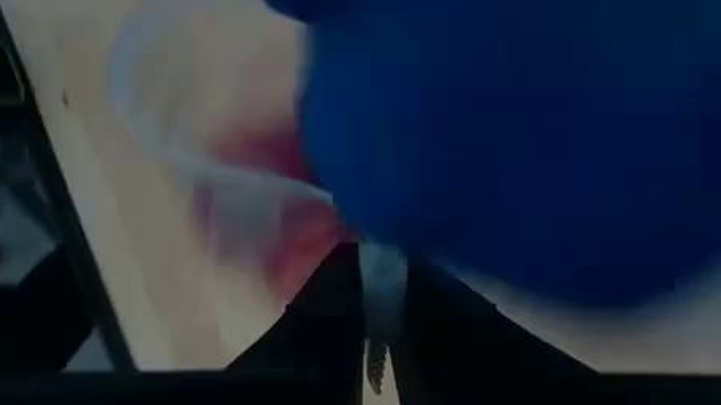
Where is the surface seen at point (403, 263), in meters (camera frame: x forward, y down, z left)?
(0.094, 0.011, -0.007)

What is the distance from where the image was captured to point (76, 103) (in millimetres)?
335

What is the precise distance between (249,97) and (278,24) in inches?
1.87

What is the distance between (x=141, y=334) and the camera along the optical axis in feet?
1.17

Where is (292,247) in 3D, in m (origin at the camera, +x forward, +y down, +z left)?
(0.326, 0.028, 0.043)

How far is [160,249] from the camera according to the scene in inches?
13.48

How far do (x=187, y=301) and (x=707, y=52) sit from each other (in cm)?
32.6

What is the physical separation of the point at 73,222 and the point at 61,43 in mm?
123

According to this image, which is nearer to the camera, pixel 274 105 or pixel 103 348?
pixel 274 105

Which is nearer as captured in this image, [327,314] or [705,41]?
[327,314]

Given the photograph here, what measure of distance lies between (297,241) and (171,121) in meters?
0.11

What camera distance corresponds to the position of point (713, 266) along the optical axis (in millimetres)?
287

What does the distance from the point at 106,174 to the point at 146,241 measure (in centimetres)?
5.3

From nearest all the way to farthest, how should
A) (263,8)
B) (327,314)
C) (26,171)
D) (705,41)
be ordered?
1. (327,314)
2. (705,41)
3. (263,8)
4. (26,171)

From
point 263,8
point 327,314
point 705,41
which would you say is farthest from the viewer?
point 263,8

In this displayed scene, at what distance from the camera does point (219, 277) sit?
0.34 meters

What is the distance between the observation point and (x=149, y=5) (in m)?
0.31

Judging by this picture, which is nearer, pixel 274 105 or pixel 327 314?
pixel 327 314

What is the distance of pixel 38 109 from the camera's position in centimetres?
34.0

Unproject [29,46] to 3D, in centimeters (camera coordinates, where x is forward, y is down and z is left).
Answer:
(33.3, -10.7, 22.8)

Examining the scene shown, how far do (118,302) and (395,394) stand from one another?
19.9 cm

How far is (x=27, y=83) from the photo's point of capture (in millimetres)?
336

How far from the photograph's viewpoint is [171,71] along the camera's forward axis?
12.58 inches
